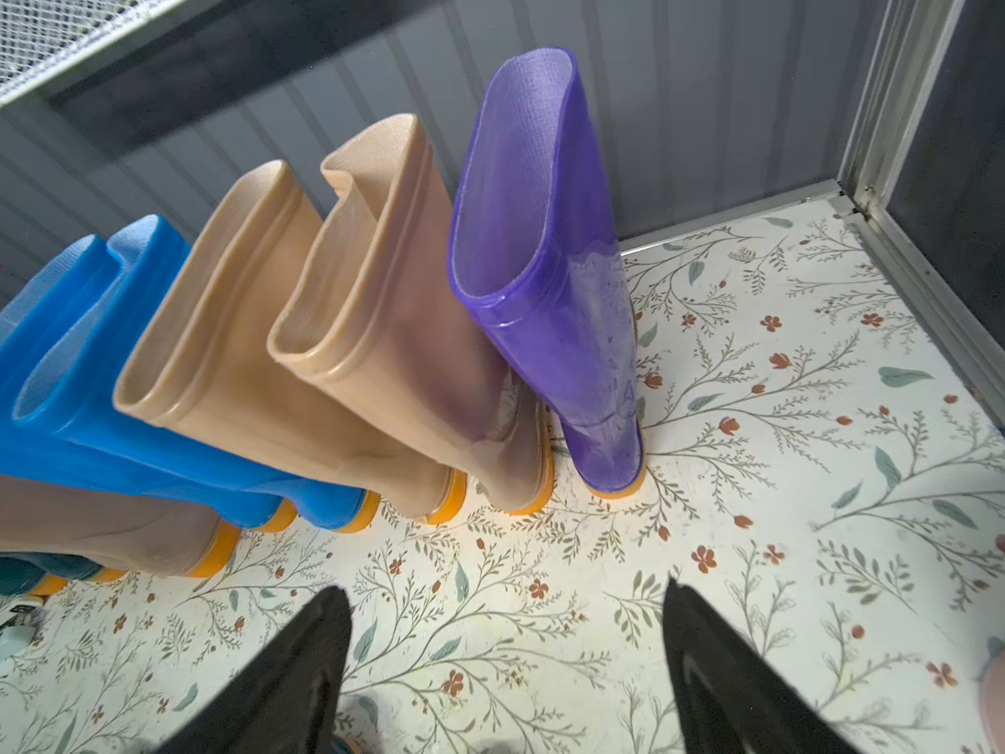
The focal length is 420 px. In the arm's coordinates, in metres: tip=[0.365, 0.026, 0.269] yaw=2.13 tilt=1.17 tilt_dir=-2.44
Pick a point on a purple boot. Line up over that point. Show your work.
Purple boot: at (536, 265)
Where the gripper would land: (635, 696)
Offset right in the picture ≈ 0.013 m (as if seen from straight overhead; perspective puts the point's pixel left of the landing spot)
Offset up in the picture ≈ 0.092 m
Picture right, in the arm's axes = (cos(yaw), sin(yaw)) = (cos(2.13), sin(2.13)) = (-0.531, 0.848)
Picture up, in the arm's axes = (-sin(yaw), cos(yaw)) = (-0.848, -0.531)
Move = offset right × picture right + offset up × picture up = 0.013 × (-0.531, 0.848) + 0.092 × (-0.848, -0.531) = (-0.085, -0.038) m
New position = tip + move = (0.365, 0.026) + (-0.085, -0.038) = (0.280, -0.012) m
Length of the move = √((-0.085)² + (-0.038)²) = 0.093 m
Lined up before moving (within 0.02 m)? 0.093 ≥ 0.02, so no
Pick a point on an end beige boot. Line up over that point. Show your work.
End beige boot: at (377, 336)
Where the gripper would land: (635, 696)
Offset right in the picture ≈ -0.057 m
Offset up in the picture ≈ 0.095 m
Picture right, in the arm's axes = (cos(yaw), sin(yaw)) = (cos(2.13), sin(2.13)) = (-0.531, 0.848)
Picture up, in the arm's axes = (-sin(yaw), cos(yaw)) = (-0.848, -0.531)
Move = offset right × picture right + offset up × picture up = -0.057 × (-0.531, 0.848) + 0.095 × (-0.848, -0.531) = (-0.050, -0.099) m
New position = tip + move = (0.365, 0.026) + (-0.050, -0.099) = (0.315, -0.073) m
Length of the move = √((-0.050)² + (-0.099)²) = 0.111 m
Lined up before moving (within 0.02 m)? 0.111 ≥ 0.02, so no
